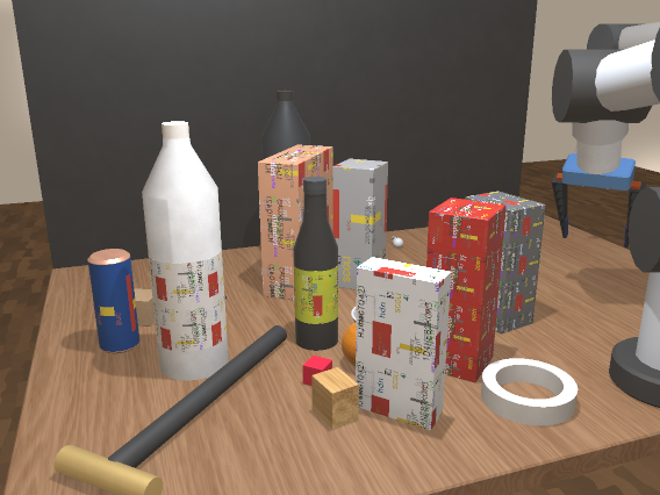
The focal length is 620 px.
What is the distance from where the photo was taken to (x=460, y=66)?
141.1 centimetres

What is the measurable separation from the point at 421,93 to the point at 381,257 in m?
0.509

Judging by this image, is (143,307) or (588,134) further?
(143,307)

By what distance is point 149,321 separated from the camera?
3.011ft

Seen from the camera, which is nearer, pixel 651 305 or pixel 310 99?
pixel 651 305

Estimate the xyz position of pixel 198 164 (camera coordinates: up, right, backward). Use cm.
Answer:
(9.6, -15.3, -72.5)

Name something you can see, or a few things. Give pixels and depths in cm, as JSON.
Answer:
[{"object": "bottle", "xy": [315, 272], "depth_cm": 81.2}, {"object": "box", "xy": [359, 215], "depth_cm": 100.1}]

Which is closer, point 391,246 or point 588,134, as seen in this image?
point 588,134

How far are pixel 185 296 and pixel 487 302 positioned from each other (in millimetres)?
363

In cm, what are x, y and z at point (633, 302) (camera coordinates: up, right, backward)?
(-8.8, 48.4, -99.3)

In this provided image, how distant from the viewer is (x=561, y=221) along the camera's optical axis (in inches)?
39.86

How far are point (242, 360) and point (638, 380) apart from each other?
1.538ft

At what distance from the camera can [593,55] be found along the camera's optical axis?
80.1 centimetres

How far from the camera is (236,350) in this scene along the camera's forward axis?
2.793 feet

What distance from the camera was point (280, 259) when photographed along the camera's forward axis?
0.991 metres

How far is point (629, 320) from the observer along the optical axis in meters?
0.934

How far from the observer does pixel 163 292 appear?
0.745 metres

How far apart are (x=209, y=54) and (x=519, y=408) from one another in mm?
896
